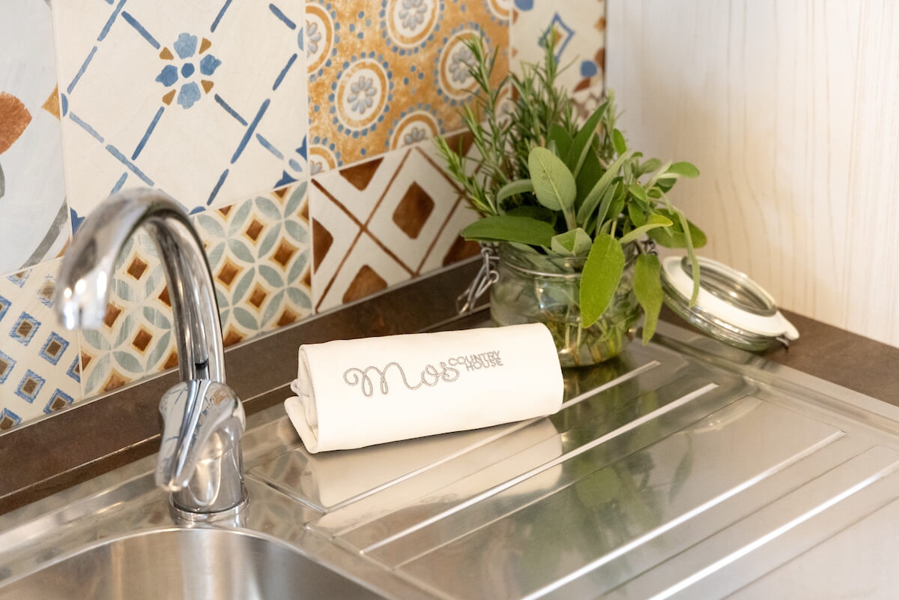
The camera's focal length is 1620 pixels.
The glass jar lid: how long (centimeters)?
11.8 centimeters
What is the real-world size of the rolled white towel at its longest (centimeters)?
19.8 centimeters
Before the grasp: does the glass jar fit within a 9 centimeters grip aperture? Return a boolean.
false
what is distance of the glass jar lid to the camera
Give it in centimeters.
126.3 centimeters
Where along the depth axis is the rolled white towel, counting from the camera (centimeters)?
114.9 centimeters
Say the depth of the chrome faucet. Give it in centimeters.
105.5 centimeters
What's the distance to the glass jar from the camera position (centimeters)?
121.9 centimeters
